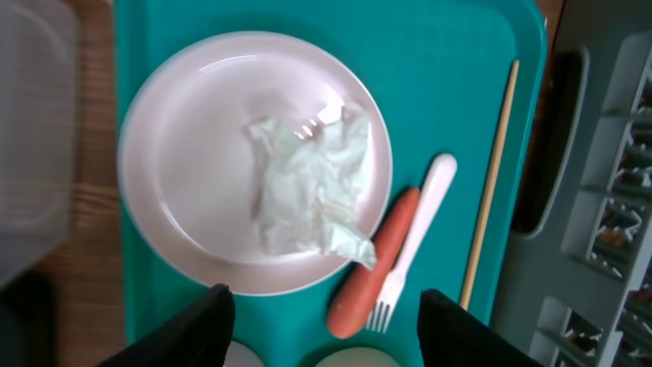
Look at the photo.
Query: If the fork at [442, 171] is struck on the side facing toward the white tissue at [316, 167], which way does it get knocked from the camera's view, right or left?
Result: Right.
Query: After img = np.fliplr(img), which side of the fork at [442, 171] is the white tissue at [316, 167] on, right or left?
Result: Right.
